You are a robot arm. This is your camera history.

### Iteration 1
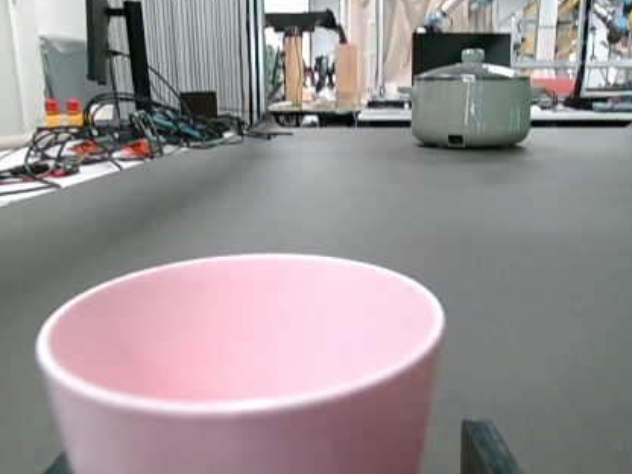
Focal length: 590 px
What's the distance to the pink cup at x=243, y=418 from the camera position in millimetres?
78

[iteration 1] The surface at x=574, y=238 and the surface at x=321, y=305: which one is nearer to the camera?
surface at x=321, y=305

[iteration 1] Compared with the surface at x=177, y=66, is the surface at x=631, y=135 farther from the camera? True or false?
False


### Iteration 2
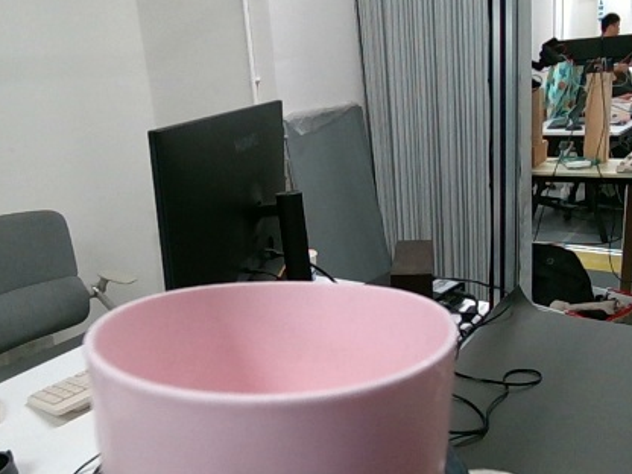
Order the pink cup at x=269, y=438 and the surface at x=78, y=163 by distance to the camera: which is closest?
pink cup at x=269, y=438

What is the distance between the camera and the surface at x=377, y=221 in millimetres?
2776

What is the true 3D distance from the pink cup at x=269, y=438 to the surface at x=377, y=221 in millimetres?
2711

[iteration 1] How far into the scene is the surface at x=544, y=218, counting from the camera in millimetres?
551


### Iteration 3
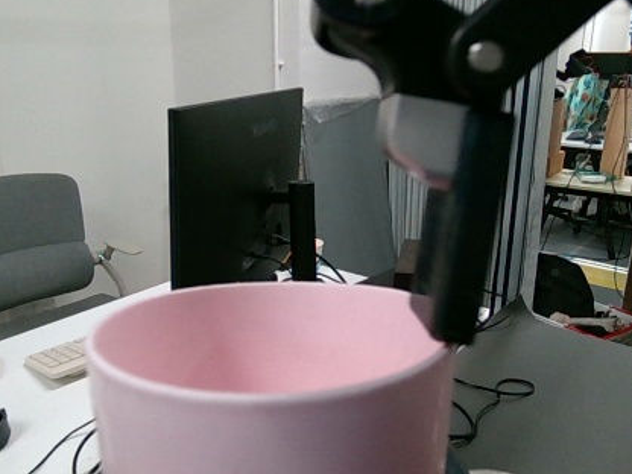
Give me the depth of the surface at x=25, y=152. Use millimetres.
2181

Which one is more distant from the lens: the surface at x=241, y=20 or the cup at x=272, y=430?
surface at x=241, y=20

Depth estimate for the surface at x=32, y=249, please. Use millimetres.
2038

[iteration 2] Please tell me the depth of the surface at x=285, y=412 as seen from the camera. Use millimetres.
83


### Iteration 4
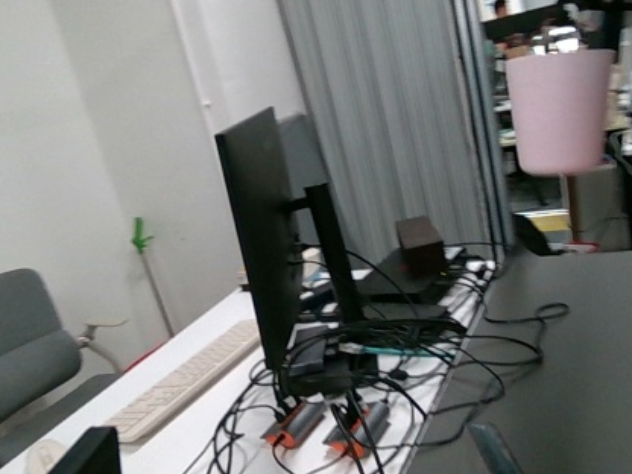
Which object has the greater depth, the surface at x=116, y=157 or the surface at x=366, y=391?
surface at x=116, y=157

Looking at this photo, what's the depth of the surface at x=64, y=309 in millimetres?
2379

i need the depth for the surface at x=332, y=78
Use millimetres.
2608

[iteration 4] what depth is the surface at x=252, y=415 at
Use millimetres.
965

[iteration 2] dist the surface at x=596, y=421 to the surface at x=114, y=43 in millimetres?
2307

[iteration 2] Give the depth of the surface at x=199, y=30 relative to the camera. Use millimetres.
2342

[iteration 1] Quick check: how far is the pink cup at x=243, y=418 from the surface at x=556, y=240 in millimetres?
442

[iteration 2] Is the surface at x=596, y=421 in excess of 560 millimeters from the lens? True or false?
True

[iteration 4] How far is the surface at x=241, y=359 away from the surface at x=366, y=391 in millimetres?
347

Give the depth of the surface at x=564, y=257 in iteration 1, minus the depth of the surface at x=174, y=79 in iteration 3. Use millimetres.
-2196

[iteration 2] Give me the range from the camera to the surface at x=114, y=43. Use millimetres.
2454

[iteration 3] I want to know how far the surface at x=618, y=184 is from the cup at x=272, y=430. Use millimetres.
2714

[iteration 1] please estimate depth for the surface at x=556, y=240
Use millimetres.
469

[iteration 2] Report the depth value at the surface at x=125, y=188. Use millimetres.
2546

